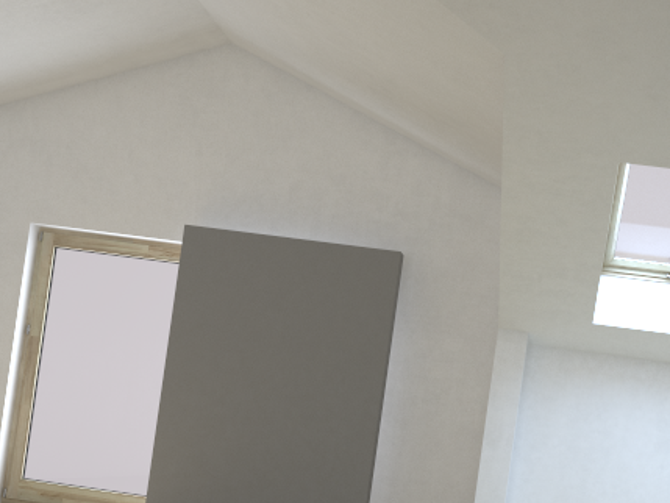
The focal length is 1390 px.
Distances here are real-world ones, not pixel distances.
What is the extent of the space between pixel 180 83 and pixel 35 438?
2938 mm

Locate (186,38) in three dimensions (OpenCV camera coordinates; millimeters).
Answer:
(-1070, -1534, 10515)

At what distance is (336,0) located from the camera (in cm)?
758

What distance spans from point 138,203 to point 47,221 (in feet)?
2.35

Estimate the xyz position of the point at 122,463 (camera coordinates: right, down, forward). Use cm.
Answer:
(-163, 163, 1069)

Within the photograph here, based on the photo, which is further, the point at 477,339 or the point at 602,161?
the point at 477,339

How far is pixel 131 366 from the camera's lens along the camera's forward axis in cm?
1080

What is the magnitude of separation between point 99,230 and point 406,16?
4410mm

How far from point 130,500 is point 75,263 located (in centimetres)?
189

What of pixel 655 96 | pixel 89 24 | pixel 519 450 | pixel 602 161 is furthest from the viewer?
pixel 89 24

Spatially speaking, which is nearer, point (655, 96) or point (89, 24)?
point (655, 96)

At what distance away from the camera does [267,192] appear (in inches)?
418

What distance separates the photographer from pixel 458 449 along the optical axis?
10.1 m

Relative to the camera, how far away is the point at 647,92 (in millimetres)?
6714

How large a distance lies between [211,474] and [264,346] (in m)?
1.01

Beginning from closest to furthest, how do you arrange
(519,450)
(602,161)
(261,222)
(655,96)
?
(655,96)
(602,161)
(519,450)
(261,222)

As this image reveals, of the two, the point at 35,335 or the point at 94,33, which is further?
the point at 35,335

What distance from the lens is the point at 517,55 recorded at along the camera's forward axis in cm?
668

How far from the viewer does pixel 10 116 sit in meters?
11.0

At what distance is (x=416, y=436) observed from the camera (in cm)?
1016

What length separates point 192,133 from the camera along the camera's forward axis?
10772mm

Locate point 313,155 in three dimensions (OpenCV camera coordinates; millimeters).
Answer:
(-156, -706, 10592)

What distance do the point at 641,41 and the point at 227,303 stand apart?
4.58 m
